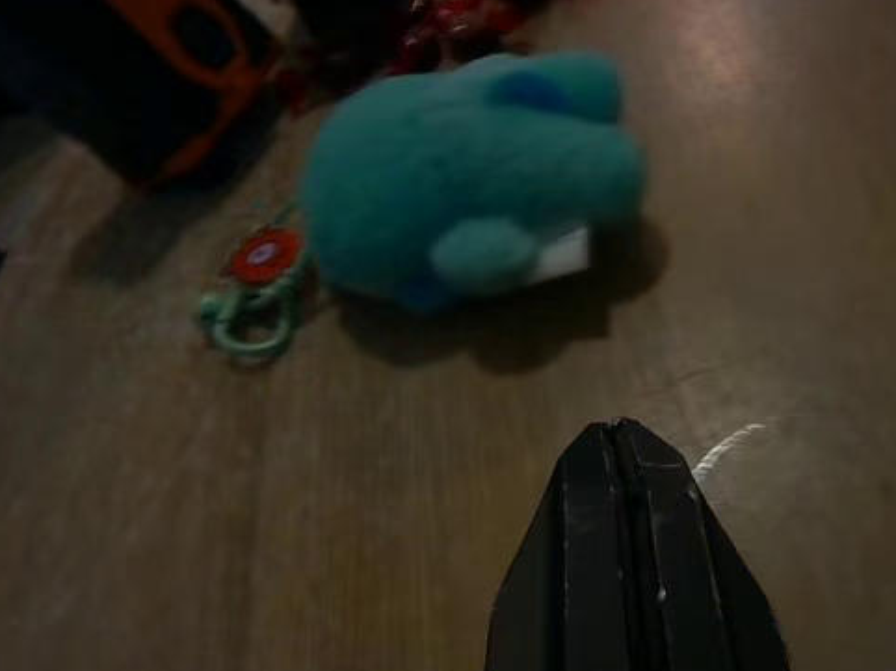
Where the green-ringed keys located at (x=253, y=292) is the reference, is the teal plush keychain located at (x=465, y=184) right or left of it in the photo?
Right.
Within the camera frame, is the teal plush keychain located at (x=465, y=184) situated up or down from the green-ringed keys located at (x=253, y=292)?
Up.
